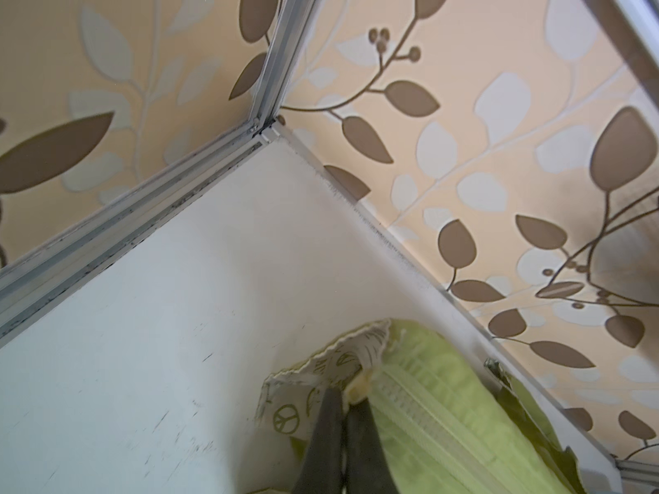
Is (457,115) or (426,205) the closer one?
(457,115)

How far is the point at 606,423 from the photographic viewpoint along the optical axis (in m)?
0.619

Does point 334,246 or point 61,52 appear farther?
point 334,246

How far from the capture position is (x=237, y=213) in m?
0.424

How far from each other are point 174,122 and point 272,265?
21.4 centimetres

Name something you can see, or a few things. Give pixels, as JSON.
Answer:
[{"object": "zipper", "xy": [421, 411]}]

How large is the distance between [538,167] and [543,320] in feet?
1.034

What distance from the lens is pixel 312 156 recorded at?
0.566 meters

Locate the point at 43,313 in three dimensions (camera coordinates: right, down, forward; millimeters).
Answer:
(-282, 61, 291)

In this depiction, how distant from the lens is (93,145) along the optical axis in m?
0.284

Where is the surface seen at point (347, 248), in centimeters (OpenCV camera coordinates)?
(3.4, 0.2, 50.6)

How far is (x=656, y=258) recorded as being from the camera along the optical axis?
36.3 centimetres

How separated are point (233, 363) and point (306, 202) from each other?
268 millimetres

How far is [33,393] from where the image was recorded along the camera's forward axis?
26.7 cm

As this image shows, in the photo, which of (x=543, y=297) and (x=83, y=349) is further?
(x=543, y=297)

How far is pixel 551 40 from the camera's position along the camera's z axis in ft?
0.979

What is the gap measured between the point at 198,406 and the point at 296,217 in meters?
0.281

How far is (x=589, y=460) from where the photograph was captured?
608 millimetres
